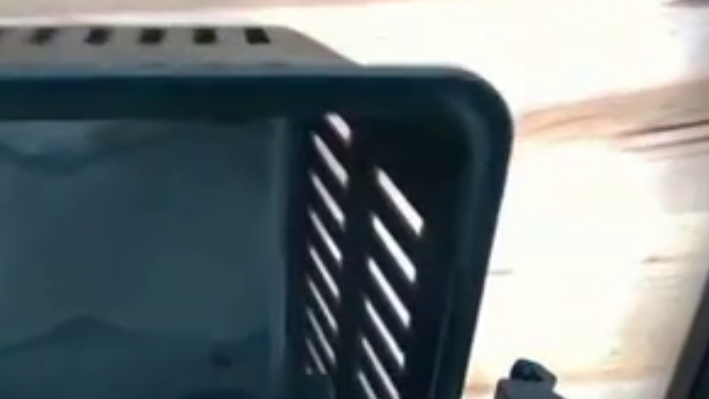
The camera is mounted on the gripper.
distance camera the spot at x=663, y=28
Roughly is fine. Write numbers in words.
Fourteen centimetres.
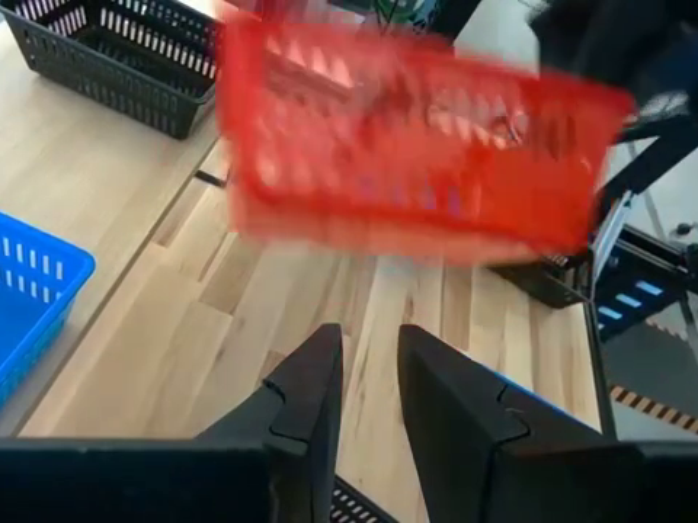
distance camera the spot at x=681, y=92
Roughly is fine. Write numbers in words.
Twenty-one centimetres.
